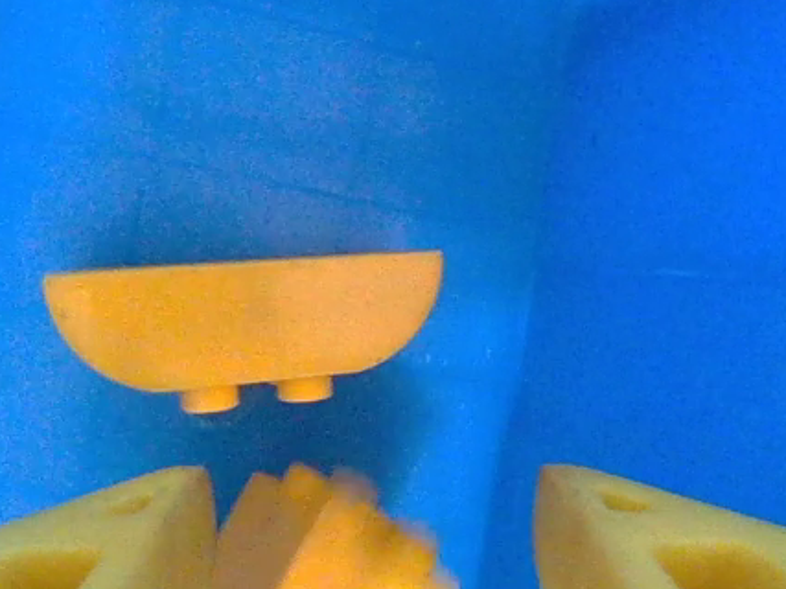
- hand move to the blurred yellow-orange lego @ (332,580) (inches; count right and up and forward as positive): (-0.2, -1.0, +0.3)
